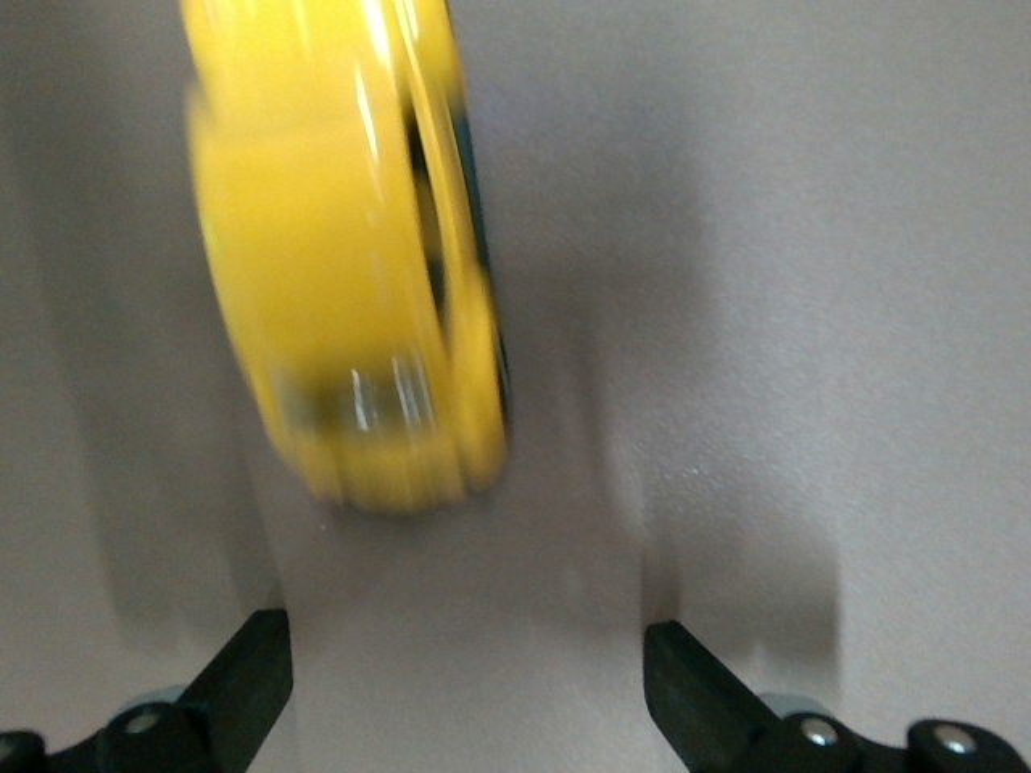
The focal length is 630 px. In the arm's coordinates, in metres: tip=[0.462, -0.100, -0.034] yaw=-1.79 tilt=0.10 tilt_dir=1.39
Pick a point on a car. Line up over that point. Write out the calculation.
Car: pixel (331, 145)
Going straight down, the gripper lands at: (478, 615)
Gap right in the image ≈ -0.010 m
Gap up in the image ≈ 0.103 m
Image right, in the arm's axes = (cos(yaw), sin(yaw)) = (cos(-1.79), sin(-1.79)) = (-0.217, -0.976)
Image up, in the arm's axes = (-sin(yaw), cos(yaw)) = (0.976, -0.217)
Move = gap right · image right + gap up · image up = -0.010 · (-0.217, -0.976) + 0.103 · (0.976, -0.217) = (0.103, -0.013) m
New position = tip + move = (0.462, -0.100) + (0.103, -0.013) = (0.565, -0.113) m
Length of the move = √(0.103² + (-0.013)²) = 0.104 m
Lined up already (within 0.02 m)? 0.104 ≥ 0.02, so no
